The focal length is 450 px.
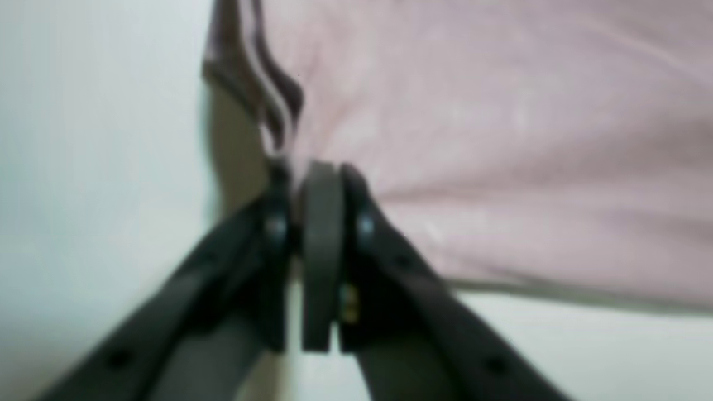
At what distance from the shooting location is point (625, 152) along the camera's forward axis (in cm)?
17.7

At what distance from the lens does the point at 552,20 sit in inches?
6.13

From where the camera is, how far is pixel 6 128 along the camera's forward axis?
0.11m

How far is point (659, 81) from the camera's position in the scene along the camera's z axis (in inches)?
6.87

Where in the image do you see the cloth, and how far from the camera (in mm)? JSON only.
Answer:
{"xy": [514, 81], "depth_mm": 151}

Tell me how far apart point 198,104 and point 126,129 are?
0.02 m

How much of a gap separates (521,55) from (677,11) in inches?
2.53

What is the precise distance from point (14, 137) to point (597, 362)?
0.739 ft

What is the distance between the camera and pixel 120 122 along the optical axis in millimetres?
117

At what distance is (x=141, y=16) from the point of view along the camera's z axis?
0.11m

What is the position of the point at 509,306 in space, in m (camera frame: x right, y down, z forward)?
(0.056, 0.039, 0.172)

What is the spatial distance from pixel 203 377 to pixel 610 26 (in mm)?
169

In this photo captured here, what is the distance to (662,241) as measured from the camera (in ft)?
0.63

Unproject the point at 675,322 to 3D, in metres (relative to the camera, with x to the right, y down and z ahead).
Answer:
(0.136, 0.053, 0.205)

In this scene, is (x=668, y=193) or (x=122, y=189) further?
(x=668, y=193)

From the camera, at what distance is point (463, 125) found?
14.7 centimetres
